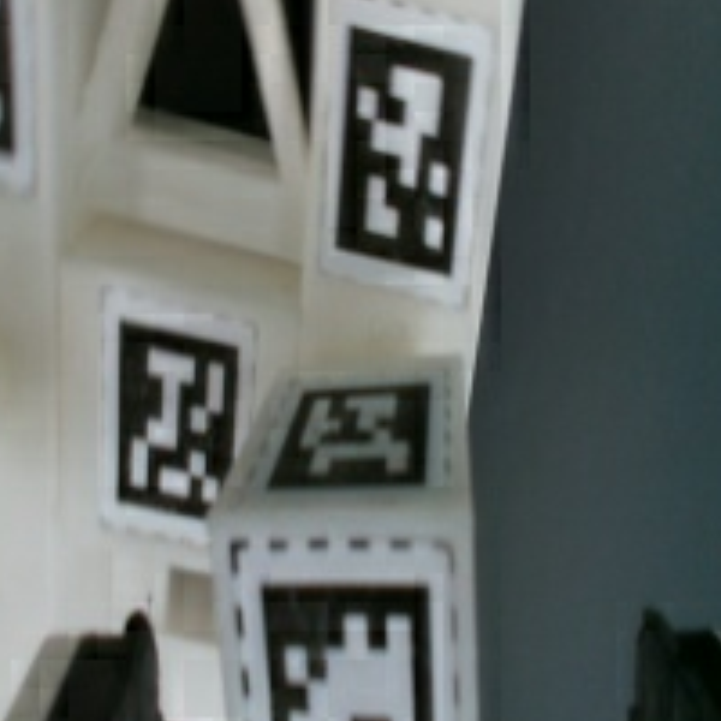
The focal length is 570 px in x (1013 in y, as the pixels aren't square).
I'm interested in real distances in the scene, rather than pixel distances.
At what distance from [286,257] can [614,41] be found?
0.439 ft

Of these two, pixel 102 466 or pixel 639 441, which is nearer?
pixel 102 466

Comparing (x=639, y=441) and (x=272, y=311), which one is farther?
(x=639, y=441)

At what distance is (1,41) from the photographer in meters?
0.089

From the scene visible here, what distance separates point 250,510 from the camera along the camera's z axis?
66 mm

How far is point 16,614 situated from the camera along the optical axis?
4.27 inches

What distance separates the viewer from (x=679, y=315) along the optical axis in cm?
20.4

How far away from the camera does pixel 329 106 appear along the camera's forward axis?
9.2cm

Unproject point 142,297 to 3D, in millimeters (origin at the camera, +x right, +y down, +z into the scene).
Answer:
(-37, -6, 97)

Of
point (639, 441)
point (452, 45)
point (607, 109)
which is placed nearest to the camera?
point (452, 45)

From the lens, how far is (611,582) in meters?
0.225

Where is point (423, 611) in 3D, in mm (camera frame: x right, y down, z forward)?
(7, 16, 65)

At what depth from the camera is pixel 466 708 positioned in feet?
0.222

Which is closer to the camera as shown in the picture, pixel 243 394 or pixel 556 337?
pixel 243 394

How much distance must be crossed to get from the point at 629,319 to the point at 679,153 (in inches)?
1.38

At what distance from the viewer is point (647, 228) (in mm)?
197

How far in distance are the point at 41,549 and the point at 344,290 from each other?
0.205ft

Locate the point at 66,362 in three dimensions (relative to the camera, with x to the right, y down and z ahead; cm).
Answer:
(-5.1, 0.0, 9.9)

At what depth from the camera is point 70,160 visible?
0.096 meters

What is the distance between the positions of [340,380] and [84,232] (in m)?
0.050

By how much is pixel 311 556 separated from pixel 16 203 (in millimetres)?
63

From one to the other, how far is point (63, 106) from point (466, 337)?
7.1 cm

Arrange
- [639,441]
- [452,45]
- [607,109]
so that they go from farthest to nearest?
[639,441] → [607,109] → [452,45]
